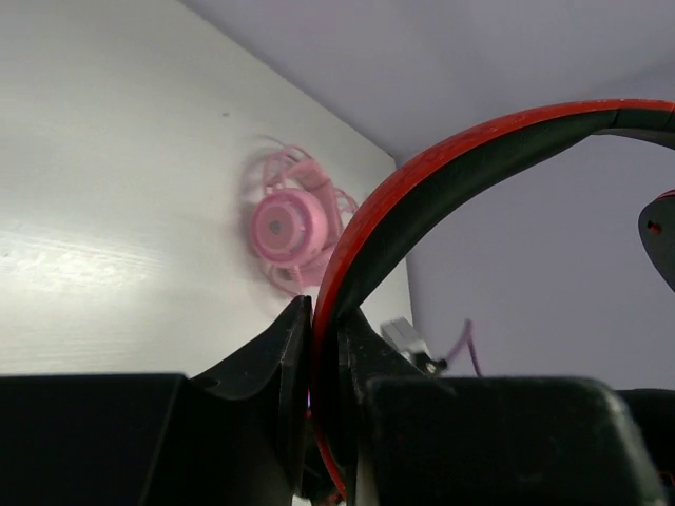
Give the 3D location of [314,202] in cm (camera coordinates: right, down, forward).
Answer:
(-3.3, -7.2, 53.1)

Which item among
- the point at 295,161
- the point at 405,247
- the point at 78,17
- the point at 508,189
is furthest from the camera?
the point at 508,189

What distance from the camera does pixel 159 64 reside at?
48.3cm

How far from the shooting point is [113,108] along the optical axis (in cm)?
42.4

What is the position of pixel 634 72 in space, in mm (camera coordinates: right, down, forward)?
(553, -352, 768)

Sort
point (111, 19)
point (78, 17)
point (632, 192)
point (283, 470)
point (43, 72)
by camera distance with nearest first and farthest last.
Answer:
point (283, 470), point (43, 72), point (78, 17), point (111, 19), point (632, 192)

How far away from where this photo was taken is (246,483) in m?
0.056

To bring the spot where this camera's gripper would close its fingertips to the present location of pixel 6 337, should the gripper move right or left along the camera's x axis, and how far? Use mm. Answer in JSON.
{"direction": "left", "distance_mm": 251}

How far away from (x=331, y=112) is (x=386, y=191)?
74.9cm

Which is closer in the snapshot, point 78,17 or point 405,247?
point 405,247

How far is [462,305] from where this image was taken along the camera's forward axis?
0.897m

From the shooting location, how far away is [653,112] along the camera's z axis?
0.108 m

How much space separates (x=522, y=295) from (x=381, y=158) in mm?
433

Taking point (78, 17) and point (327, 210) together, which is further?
point (327, 210)

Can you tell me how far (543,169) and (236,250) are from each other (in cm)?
65.5

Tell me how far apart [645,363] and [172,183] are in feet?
2.631

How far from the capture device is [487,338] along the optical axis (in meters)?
0.858

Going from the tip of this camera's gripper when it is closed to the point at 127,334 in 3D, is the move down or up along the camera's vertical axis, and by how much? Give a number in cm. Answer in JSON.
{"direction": "down", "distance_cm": 5.6}

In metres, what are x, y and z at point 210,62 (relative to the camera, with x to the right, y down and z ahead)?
(-0.176, -0.266, 0.555)

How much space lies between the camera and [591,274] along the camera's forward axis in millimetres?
770

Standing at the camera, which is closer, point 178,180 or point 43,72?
point 43,72

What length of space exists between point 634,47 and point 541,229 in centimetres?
34.2

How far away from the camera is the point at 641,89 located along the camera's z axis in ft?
2.529

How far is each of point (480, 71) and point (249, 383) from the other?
0.791 m

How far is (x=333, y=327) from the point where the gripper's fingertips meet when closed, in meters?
0.037

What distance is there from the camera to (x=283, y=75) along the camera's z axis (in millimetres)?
693

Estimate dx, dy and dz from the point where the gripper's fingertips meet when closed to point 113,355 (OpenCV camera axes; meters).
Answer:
(-0.204, 0.073, 0.228)
